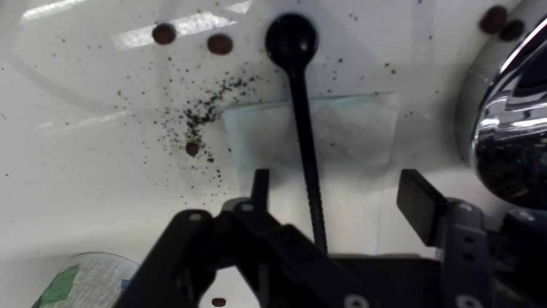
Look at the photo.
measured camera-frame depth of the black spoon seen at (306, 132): 148 millimeters
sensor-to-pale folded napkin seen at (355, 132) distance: 155 millimeters
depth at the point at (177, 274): 87 millimeters
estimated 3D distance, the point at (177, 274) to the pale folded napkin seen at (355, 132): 105 millimeters
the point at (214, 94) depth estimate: 143 millimeters
